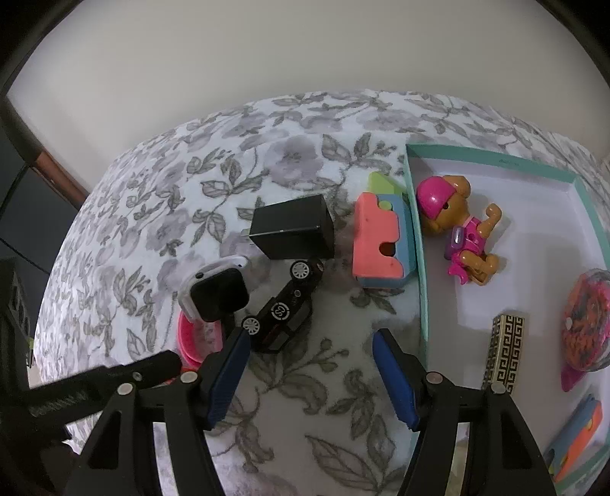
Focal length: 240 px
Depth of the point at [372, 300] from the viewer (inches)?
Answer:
6.1 inches
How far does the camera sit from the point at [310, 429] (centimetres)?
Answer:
12.6 centimetres
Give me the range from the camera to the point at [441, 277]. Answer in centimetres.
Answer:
14.5 centimetres
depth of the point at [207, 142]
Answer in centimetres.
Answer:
31.5 centimetres
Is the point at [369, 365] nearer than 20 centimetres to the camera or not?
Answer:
yes
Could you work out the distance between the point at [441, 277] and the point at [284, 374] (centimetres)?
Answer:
12.7 centimetres
